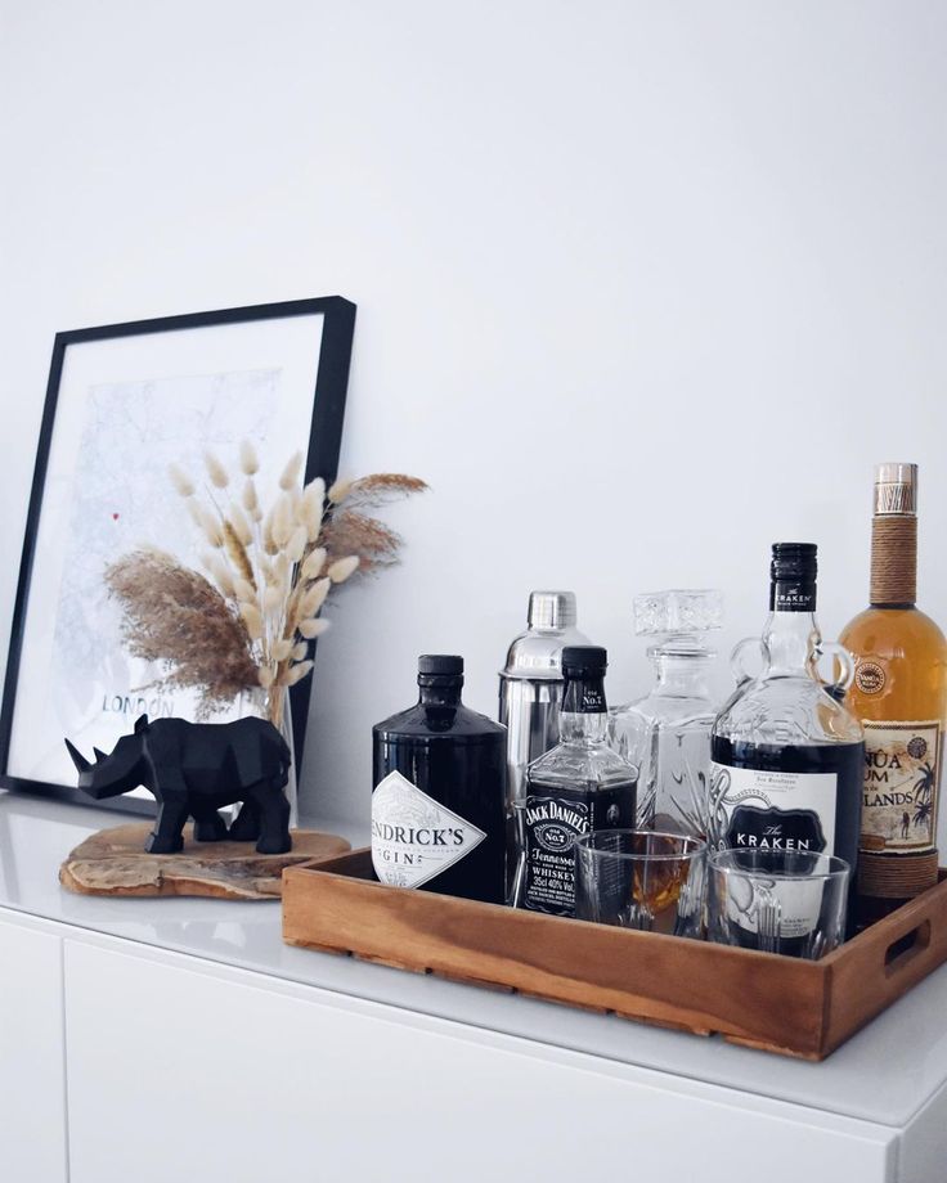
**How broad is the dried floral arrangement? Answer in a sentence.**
The dried floral arrangement is roughly 0.28m across.

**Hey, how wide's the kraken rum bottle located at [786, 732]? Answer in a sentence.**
The real width of the kraken rum bottle located at [786, 732] is roughly 0.10m.

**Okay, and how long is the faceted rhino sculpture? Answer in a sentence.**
The longest side of the faceted rhino sculpture is approximately 0.18m.

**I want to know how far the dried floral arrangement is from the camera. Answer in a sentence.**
From the lens, the dried floral arrangement is about 1.56m away.

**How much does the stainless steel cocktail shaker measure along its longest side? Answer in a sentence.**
The estimated length of the stainless steel cocktail shaker is 0.25m.

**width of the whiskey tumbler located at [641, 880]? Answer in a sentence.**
The whiskey tumbler located at [641, 880] is roughly 0.08m across.

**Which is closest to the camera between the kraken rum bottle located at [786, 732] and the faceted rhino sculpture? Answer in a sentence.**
Between the kraken rum bottle located at [786, 732] and the faceted rhino sculpture, the one closer to the camera is the kraken rum bottle.

